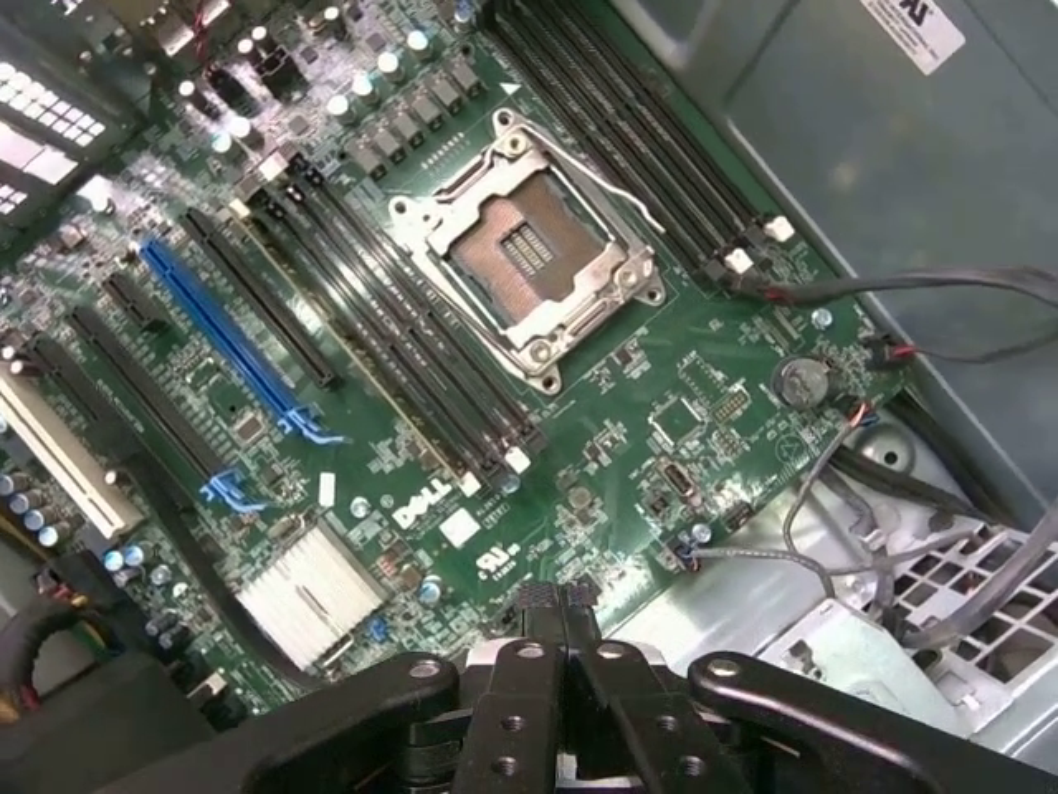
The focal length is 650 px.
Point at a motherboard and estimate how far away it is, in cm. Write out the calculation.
Position in the image: (381, 348)
Edge pixels: (121, 586), (673, 85)
Apparent size = sqrt((673 - 121)^2 + (586 - 85)^2) = 745 px
Real size ≈ 30.4 cm
Distance = focal length * real size / apparent size = 650 * 30.4 / 745 = 26.5 cm
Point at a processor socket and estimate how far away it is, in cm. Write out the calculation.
Position in the image: (526, 247)
Edge pixels: (469, 166), (602, 322)
Apparent size = sqrt((602 - 469)^2 + (322 - 166)^2) = 205 px
Real size ≈ 8.3 cm
Distance = focal length * real size / apparent size = 650 * 8.3 / 205 = 26.3 cm
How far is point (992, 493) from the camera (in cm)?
28.4
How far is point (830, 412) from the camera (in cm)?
26.9
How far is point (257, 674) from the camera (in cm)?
27.1
